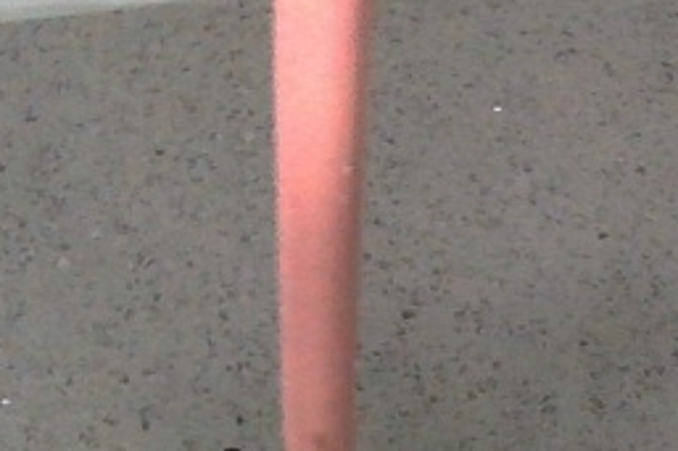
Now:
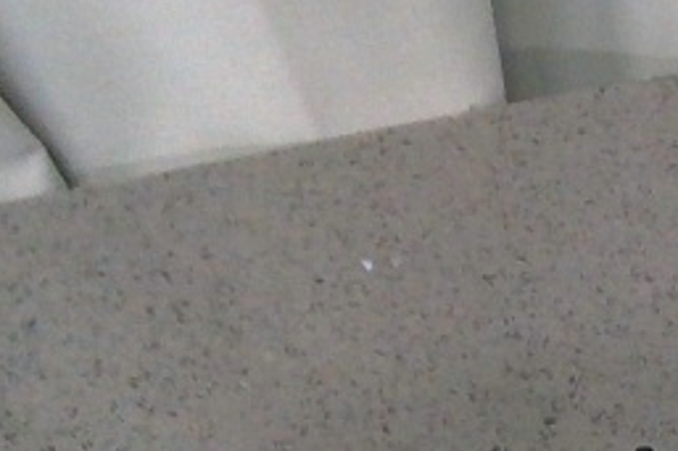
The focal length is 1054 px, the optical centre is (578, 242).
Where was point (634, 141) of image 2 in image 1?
[521, 24]
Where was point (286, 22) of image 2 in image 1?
out of view
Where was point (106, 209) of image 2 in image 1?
out of view
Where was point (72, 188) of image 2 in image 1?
out of view
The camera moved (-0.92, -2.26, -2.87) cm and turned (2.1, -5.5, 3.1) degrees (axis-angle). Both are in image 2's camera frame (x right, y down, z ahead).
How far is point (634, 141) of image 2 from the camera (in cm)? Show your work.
Match in image 1: (521, 24)
Lens distortion: small
With the camera's turn undone = (521, 24) rotated by (-2.1, 5.5, -3.1) degrees = (612, 65)
Disparity in y = 65 - 141 = -76 px
Pixels from centre = 65 - 242 = -177 px
Depth = (focal length * move down - pixels from centre * move ahead) / disparity = (1054 * (-2.26) - (-177) * (-2.87)) / (-76) = (-2382.04 - 507.99) / (-76) = -2890.03 / (-76) = 38.0 cm
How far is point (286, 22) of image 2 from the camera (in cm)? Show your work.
Match in image 1: out of view, so can't triangulate
Depth: about 33.8 cm
